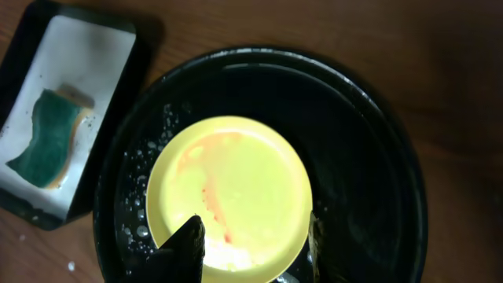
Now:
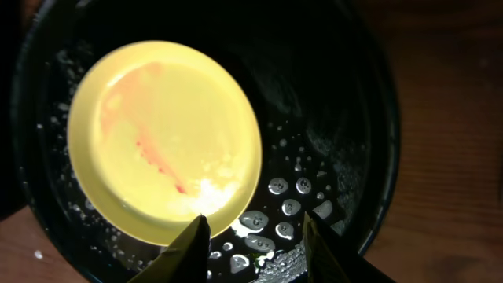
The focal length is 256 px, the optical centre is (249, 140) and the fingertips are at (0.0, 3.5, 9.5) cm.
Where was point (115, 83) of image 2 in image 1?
[201, 139]
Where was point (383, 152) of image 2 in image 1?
[410, 251]
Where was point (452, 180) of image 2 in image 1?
out of view
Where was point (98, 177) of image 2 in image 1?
[160, 207]
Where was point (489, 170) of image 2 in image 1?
out of view
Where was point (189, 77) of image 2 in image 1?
[262, 149]
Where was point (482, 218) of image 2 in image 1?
out of view
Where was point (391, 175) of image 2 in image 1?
[415, 273]
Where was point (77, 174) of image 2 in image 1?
[147, 198]
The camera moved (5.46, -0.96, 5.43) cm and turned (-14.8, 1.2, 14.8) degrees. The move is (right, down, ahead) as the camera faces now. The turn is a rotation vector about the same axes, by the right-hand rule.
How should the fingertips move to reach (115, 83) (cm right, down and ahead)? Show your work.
In image 1: (201, 139)
Lens distortion: small
Corrected for the turn = (201, 139) rotated by (14.8, -1.2, -14.8) degrees = (187, 86)
Parallax in x = 187 - 115 = 72 px
Pixels from centre = 187 - 249 = -62 px
Depth = (focal length * move right - pixels from centre * move ahead) / parallax = (256 * 5.46 - (-62) * 5.43) / 72 = (1397.76 - (-336.66)) / 72 = 1734.42 / 72 = 24.1 cm
Right of the camera = (x - centre x) * depth / focal length = (115 - 249) * 24.1 / 256 = -12.6 cm
Down from the camera = (y - centre y) * depth / focal length = (83 - 140) * 24.1 / 256 = -5.4 cm
Offset = (right, down, depth) - fingertips = (-12.6, -5.4, 24.1) - (0.0, 3.5, 9.5) = (-12.6, -8.9, 14.6) cm
Would the fingertips close on that exact spot? no
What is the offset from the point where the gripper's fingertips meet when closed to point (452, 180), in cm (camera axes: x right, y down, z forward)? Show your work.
In image 1: out of view, so can't triangulate
Depth by eye ≈ 20.6 cm
Right of the camera ≈ 16.6 cm
Down from the camera ≈ 3.3 cm
Offset = (right, down, depth) - fingertips = (16.6, 3.3, 20.6) - (0.0, 3.5, 9.5) = (16.6, -0.2, 11.1) cm
Would the fingertips close on that exact spot? no
